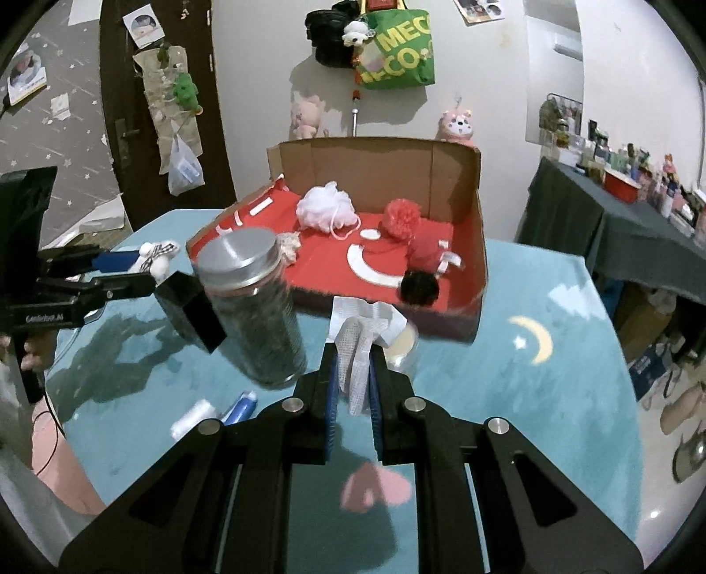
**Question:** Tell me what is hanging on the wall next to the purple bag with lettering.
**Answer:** The bag is green with yellow lettering; a black bag or hat-like item hangs beside it.

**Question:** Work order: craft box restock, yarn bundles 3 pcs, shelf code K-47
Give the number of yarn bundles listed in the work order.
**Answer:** 3 pcs

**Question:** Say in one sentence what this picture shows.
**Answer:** A black gripper holds a piece of whitish material over a blue-covered table with a glass jar and an open cardboard box of fluffy balls.

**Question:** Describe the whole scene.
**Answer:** A table with a blue cloth decorated with a moon and clouds stands in a room, holding a metal-lidded jar, a black block and an open cardboard box with a red interior. Black gripper jaws in the foreground hold something whitish, and another gripper is visible at the left. Behind the table are a dark door, a wall with hanging bags and plush toys, and a side table crowded with bottles.

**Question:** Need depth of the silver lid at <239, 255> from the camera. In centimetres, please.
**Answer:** 15.2 centimeters

